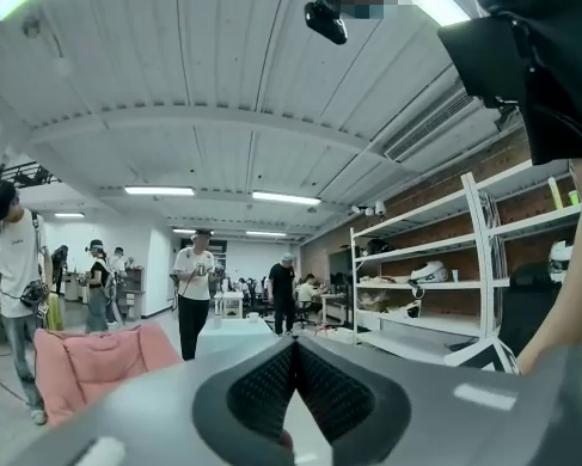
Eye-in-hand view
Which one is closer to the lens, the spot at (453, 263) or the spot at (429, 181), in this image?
The nearer one is the spot at (453, 263).

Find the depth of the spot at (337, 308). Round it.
That's 4.5 m.

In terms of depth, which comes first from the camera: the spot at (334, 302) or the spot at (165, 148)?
It looks like the spot at (165, 148) is nearer.

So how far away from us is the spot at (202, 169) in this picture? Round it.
Approximately 3.0 m.

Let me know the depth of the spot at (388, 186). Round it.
It's roughly 3.4 m from the lens.

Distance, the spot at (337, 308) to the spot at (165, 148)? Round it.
Estimated: 5.1 m.

